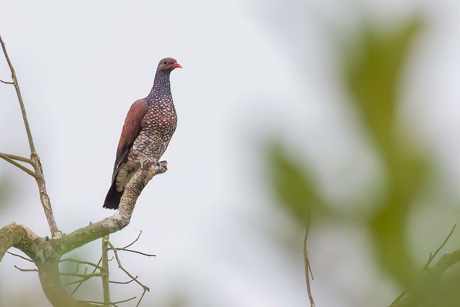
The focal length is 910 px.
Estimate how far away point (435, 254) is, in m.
1.562
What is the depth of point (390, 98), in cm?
153.0
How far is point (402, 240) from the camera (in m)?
1.559
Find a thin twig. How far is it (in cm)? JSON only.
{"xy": [425, 266], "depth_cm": 156.7}
